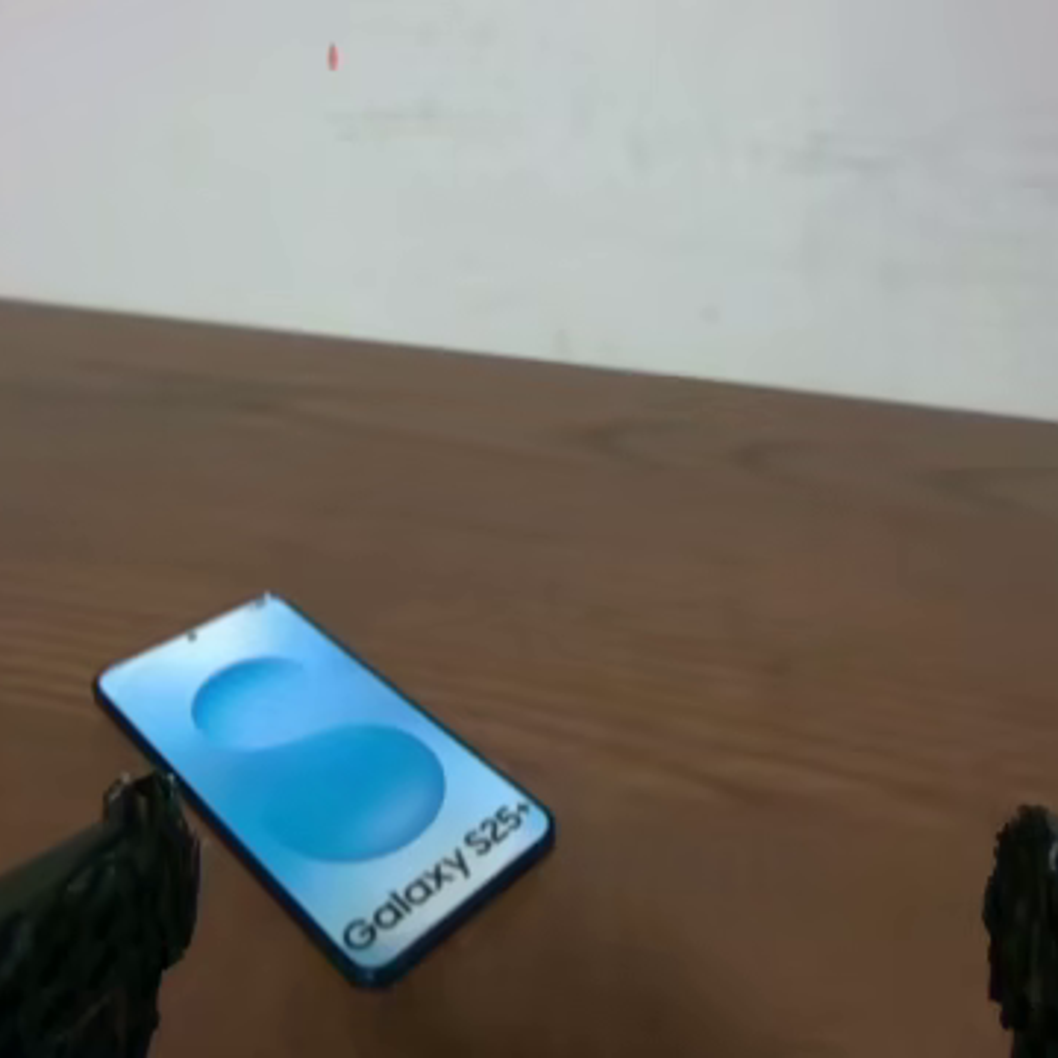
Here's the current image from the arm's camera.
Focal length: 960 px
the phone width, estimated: 74 mm.
